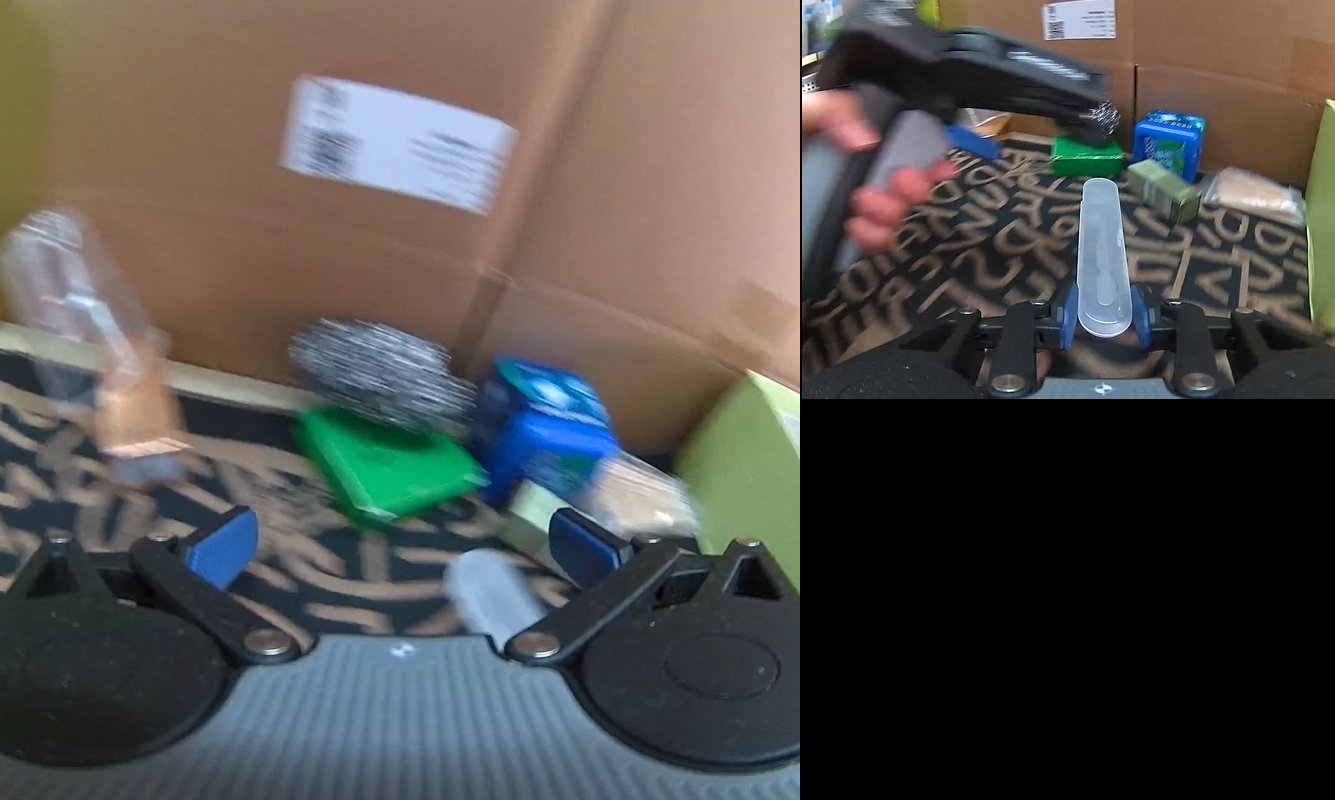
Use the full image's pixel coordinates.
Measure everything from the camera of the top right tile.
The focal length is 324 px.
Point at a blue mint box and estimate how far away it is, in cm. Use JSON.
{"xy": [1167, 143], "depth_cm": 25.1}
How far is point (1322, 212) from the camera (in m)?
0.18
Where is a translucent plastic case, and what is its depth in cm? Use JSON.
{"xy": [1103, 251], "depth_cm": 14.2}
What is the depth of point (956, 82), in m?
0.13
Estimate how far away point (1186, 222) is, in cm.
23.0
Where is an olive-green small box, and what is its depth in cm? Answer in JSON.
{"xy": [1163, 190], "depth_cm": 22.7}
